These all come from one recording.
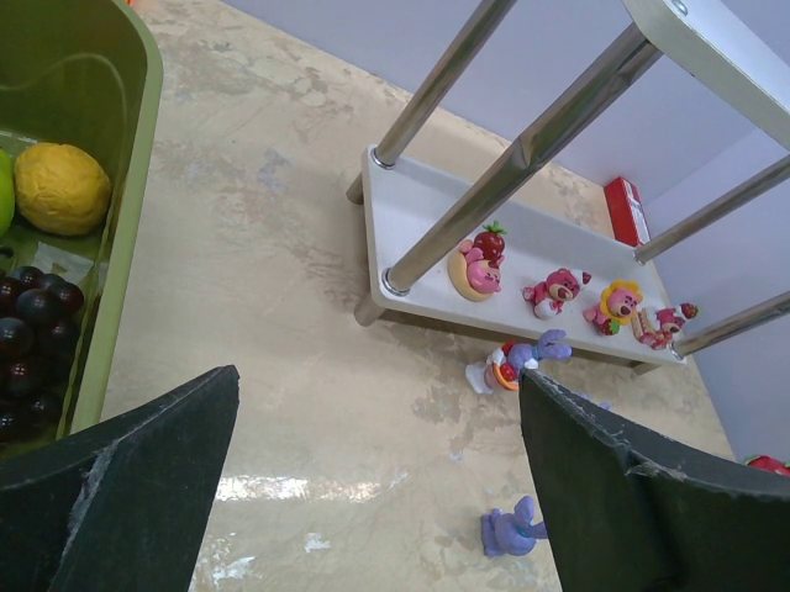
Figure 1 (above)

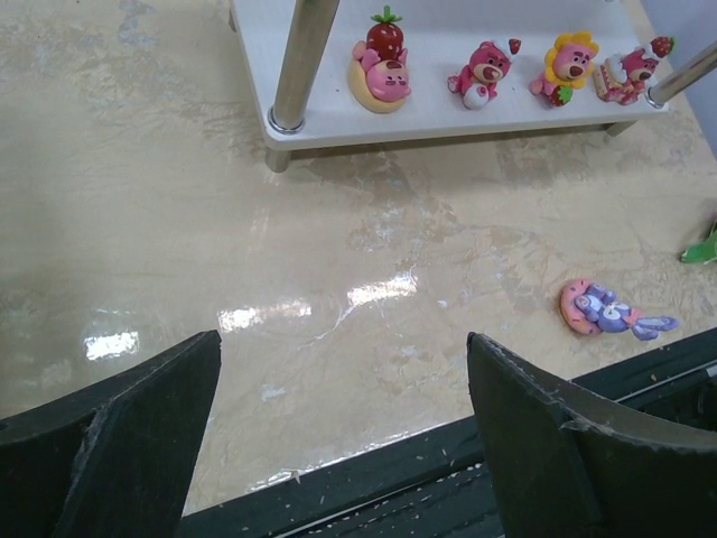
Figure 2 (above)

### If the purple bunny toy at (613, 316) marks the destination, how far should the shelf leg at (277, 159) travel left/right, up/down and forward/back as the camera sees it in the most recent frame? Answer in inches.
right by 13.0, down by 5.8, forward by 1.5

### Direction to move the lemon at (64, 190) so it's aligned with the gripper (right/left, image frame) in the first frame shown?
right

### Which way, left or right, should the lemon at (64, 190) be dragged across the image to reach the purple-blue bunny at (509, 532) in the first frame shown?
right

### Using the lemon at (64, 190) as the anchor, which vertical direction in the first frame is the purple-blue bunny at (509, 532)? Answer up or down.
down

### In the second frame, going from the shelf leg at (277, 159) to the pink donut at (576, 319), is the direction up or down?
down

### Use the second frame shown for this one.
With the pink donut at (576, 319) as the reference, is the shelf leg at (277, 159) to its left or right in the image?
left

